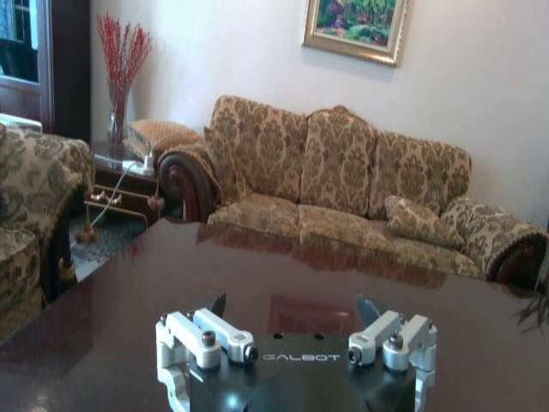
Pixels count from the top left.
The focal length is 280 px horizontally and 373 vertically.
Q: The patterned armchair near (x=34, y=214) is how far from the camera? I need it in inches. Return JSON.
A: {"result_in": 41.5}
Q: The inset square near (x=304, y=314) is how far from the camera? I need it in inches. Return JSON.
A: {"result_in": 29.7}
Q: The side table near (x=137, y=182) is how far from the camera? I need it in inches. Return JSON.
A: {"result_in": 67.0}
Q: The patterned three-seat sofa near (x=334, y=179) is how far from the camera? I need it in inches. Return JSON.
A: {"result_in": 84.8}
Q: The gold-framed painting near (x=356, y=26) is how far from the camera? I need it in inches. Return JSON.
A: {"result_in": 90.4}
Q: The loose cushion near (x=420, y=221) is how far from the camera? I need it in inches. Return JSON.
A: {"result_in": 70.1}
